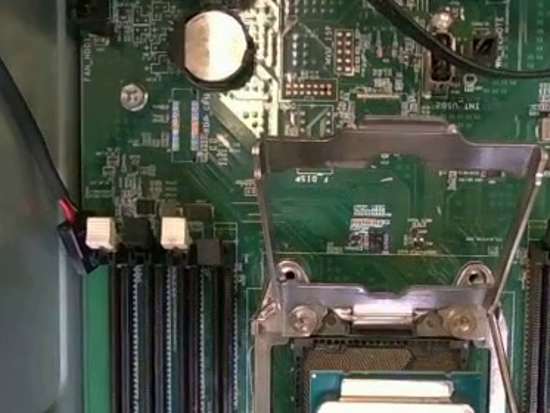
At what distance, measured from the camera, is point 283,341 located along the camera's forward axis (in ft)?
0.559

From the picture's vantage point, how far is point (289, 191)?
17.5 centimetres

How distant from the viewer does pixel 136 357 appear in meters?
0.176

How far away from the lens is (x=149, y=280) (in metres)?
0.175

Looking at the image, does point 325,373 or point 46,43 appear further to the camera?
point 46,43

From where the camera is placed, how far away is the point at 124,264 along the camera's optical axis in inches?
6.79

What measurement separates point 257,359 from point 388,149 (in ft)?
0.272

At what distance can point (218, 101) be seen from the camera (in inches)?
7.05

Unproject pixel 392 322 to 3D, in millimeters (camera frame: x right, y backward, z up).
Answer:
(34, -164, -33)

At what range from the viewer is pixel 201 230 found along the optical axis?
17.8 centimetres

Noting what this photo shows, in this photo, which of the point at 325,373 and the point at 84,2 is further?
the point at 84,2

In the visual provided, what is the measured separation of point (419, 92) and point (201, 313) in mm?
92

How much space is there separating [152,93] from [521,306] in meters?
0.127

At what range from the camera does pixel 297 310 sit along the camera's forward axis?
16.6 cm

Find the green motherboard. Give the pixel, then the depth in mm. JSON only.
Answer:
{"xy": [360, 56], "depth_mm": 174}

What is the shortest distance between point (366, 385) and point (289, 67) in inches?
3.72

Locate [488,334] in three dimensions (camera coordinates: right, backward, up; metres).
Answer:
(0.063, -0.163, -0.037)
